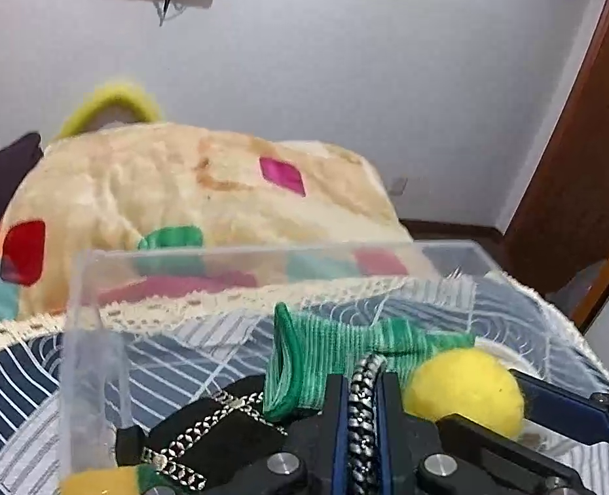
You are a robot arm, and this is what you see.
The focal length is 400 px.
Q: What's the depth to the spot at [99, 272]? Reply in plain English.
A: Its depth is about 0.6 ft.
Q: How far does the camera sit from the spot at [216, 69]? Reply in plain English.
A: Close to 4.3 ft.
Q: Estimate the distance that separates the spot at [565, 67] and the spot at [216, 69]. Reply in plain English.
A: Around 6.1 ft, point to point.
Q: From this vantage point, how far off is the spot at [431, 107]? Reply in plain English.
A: Estimated at 5.5 ft.
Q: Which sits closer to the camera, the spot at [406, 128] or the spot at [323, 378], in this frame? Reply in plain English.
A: Pretty sure it's the spot at [323, 378].
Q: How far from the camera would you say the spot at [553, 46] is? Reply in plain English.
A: Its depth is about 5.4 ft.
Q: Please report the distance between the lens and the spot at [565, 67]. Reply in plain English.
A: Looks like 5.8 ft.
